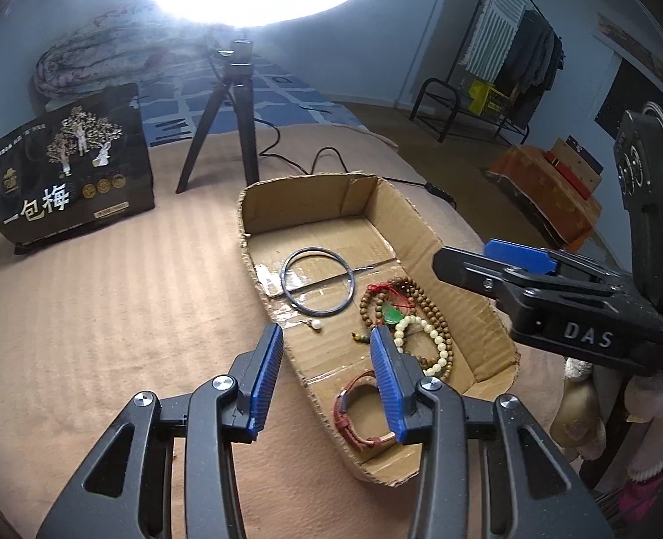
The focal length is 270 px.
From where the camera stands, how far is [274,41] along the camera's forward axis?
1088 millimetres

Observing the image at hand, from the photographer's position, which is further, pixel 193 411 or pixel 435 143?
pixel 435 143

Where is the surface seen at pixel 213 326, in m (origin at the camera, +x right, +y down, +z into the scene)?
(-0.100, 0.049, 0.212)

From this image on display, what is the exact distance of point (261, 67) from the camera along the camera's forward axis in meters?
0.827

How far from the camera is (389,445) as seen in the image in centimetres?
17.9

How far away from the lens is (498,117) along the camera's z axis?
1.687 meters

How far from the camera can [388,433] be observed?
0.606 feet

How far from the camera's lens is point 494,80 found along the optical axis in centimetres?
140.4

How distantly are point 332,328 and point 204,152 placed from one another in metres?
0.325

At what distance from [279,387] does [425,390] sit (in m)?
0.148

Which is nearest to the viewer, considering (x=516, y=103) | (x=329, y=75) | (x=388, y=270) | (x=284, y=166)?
(x=388, y=270)

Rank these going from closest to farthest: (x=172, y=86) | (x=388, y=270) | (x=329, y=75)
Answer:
(x=388, y=270)
(x=172, y=86)
(x=329, y=75)

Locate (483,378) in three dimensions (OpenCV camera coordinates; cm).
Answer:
(15.0, 10.8, 22.3)

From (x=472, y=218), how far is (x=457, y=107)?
0.860 metres

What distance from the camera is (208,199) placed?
30.3 centimetres

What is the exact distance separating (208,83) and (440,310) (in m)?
0.847

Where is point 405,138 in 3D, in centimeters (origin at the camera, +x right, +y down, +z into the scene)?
(43.9, -76.7, 142.9)

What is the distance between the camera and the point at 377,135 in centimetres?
53.9

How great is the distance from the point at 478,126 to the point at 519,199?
146.0cm

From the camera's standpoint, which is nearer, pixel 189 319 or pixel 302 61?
pixel 189 319

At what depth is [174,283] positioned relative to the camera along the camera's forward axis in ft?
0.739

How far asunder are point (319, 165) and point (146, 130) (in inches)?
14.63

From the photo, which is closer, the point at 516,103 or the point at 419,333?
the point at 419,333
